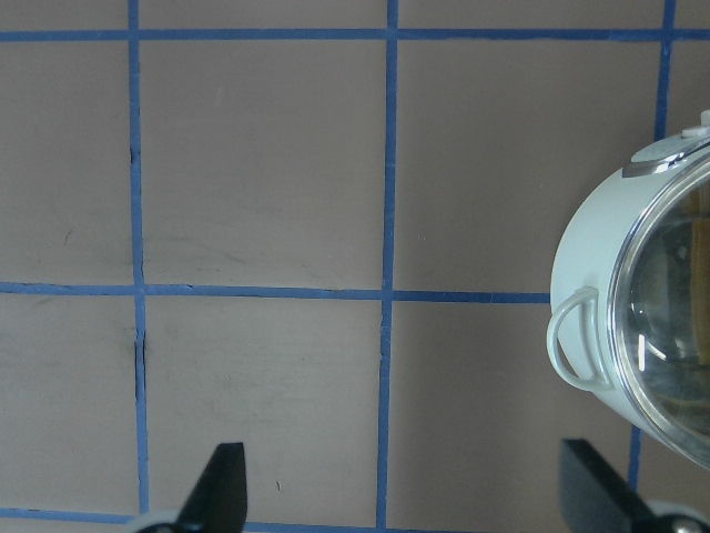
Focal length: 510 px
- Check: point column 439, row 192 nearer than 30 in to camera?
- Yes.
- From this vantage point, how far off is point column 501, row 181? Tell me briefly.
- Looks like 18.6 in.
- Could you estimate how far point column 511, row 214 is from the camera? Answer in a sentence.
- I'd estimate 18.7 in.
